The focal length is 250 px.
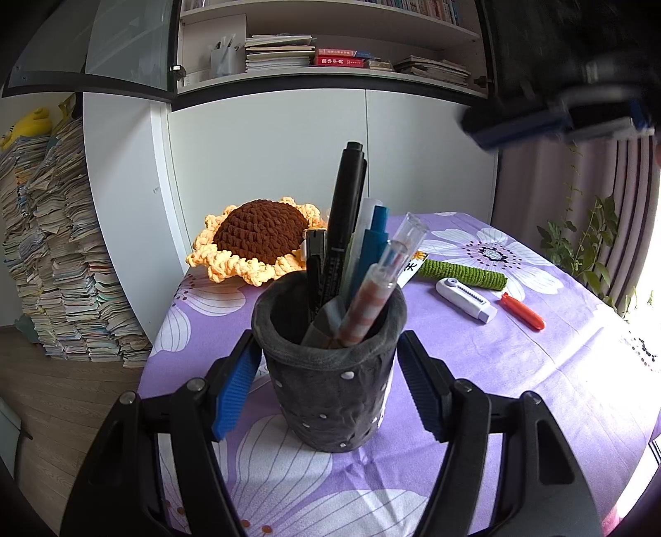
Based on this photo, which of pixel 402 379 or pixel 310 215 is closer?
pixel 402 379

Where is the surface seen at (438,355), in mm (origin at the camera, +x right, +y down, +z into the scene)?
(91, 73, 195)

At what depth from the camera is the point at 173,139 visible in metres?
0.478

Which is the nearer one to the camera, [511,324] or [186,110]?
[511,324]

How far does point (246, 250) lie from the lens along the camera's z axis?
0.284 m

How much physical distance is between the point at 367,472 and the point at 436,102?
2.732 ft

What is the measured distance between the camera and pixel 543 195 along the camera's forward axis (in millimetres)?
610

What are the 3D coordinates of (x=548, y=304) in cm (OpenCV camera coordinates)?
(27.2, 4.3, 23.0)

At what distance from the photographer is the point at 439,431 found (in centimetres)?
6.2

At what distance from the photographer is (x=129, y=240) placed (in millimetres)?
502

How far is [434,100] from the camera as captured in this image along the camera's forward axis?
0.584 m

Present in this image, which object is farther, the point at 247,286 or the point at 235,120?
the point at 235,120

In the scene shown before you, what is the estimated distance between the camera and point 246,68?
487 millimetres

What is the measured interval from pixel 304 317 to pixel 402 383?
9.9 centimetres

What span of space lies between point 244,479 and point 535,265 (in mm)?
455

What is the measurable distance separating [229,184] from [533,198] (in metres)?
0.971

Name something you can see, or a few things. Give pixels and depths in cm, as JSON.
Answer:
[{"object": "orange-striped barrel", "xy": [372, 306], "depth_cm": 8.2}, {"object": "teal pen", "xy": [374, 244], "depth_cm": 9.4}, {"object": "tall black marker", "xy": [345, 215], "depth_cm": 10.4}, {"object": "purple floral tablecloth", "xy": [517, 372], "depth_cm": 16.2}, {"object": "dark grey pen holder", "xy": [329, 372], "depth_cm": 8.3}, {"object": "white correction tape", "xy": [467, 300], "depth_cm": 23.6}]

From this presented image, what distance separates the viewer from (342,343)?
0.094m
